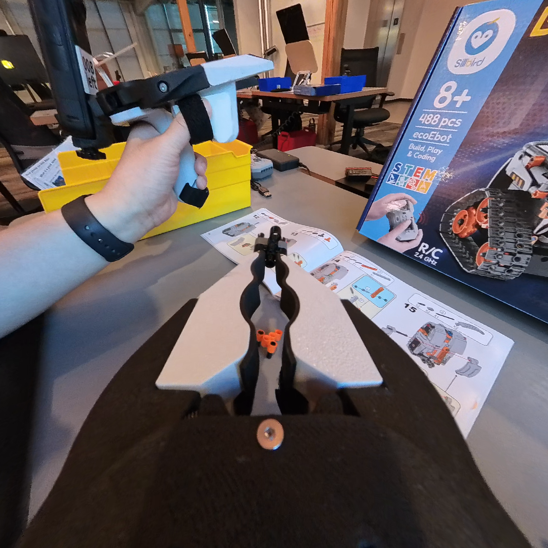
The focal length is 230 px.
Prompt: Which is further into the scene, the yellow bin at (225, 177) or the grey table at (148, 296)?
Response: yellow bin

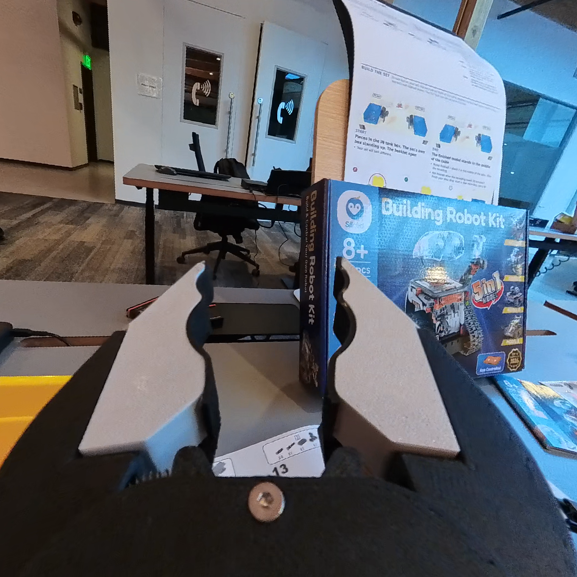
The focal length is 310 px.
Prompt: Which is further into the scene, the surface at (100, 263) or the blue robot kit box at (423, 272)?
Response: surface at (100, 263)

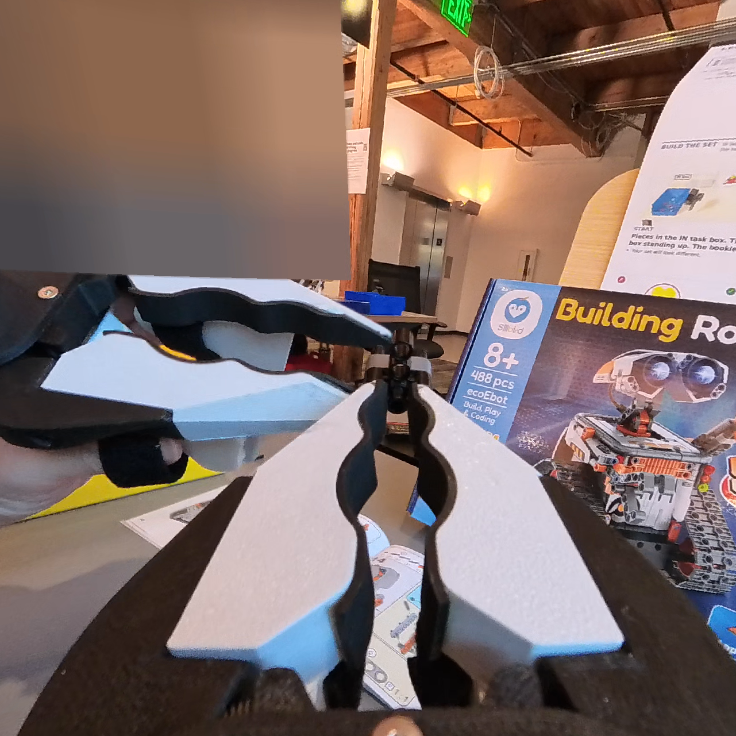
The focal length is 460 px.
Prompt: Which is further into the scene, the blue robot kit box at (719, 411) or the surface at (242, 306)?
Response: blue robot kit box at (719, 411)

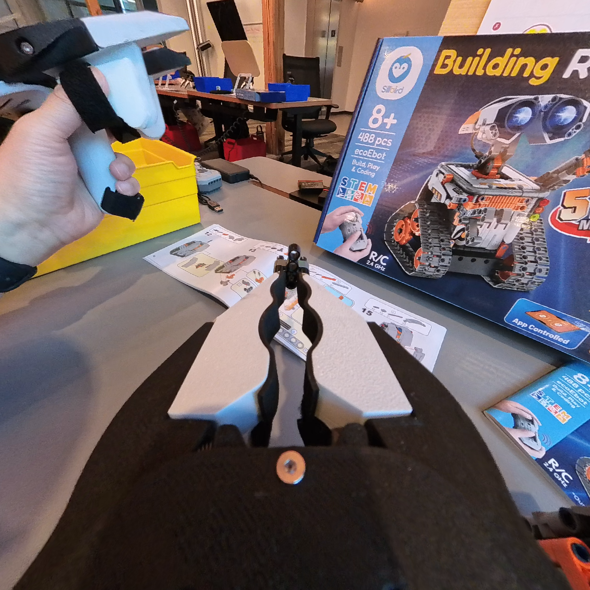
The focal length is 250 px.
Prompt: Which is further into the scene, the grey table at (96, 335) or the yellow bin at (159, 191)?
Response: yellow bin

